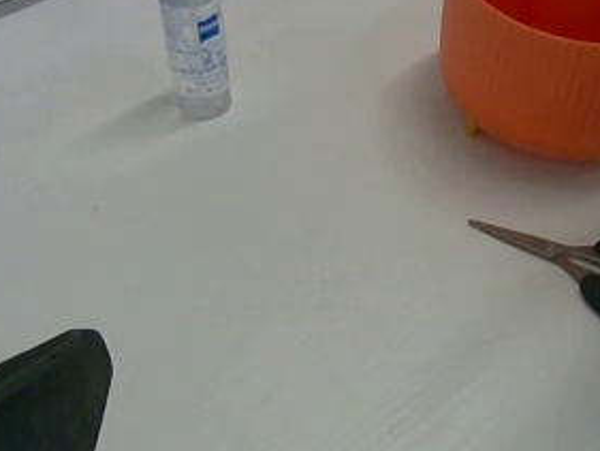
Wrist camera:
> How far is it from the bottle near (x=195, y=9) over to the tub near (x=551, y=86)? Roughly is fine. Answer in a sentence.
It's about 0.19 m.
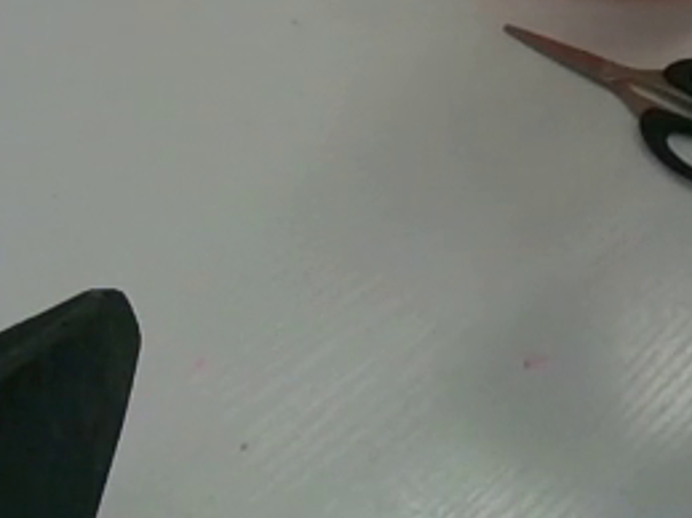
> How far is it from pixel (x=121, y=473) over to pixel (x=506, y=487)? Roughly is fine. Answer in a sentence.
It's about 0.12 m.
